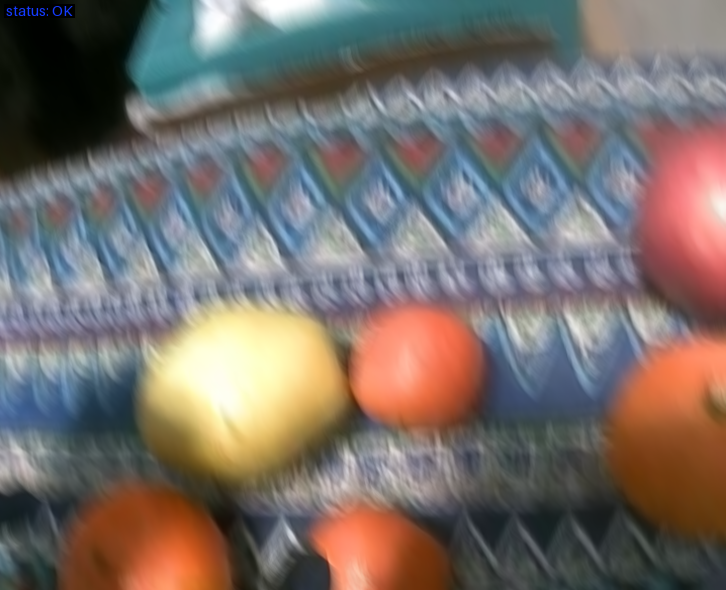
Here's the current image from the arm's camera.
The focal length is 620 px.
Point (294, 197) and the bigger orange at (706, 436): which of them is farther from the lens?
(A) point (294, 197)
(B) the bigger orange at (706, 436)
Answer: A
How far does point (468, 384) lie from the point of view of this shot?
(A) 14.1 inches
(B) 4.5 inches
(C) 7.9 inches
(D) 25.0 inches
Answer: C
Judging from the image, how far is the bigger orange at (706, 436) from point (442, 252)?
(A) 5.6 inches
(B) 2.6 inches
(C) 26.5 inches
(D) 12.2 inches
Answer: A
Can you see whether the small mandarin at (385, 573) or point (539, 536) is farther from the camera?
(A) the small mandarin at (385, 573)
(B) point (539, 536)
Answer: B
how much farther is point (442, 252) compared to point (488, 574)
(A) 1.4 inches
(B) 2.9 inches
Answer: B
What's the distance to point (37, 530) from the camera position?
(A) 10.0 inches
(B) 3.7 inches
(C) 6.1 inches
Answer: A
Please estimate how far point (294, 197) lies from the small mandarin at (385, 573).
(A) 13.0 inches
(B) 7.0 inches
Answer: B
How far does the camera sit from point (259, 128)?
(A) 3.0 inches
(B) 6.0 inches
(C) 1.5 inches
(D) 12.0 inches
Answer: D
